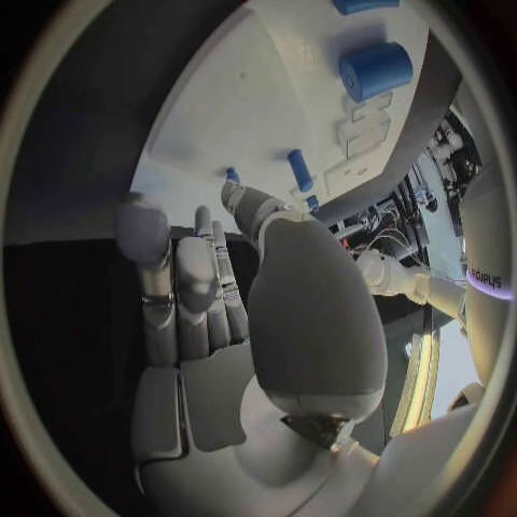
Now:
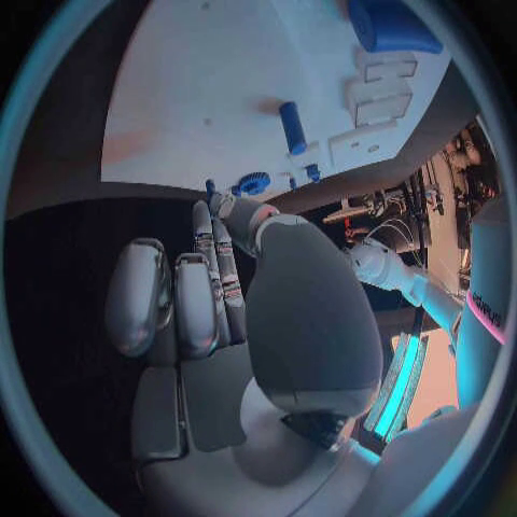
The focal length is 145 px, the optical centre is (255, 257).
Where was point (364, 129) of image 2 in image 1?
[354, 158]
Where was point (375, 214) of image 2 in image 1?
[371, 229]
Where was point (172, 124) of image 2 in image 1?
[199, 172]
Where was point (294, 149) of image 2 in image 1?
[303, 188]
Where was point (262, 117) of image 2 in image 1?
[272, 164]
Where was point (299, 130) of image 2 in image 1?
[306, 173]
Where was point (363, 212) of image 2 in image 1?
[359, 229]
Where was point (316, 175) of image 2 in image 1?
[315, 204]
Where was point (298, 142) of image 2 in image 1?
[306, 182]
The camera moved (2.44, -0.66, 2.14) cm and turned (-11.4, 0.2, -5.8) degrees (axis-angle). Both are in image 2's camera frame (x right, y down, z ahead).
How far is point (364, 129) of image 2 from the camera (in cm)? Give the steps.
Same point in image 1: (354, 158)
Lens distortion: too large to triangulate
Depth by eye: about 13.7 cm
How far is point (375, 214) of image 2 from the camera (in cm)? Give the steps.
Same point in image 1: (371, 229)
Lens distortion: too large to triangulate
Depth by eye: about 120.0 cm
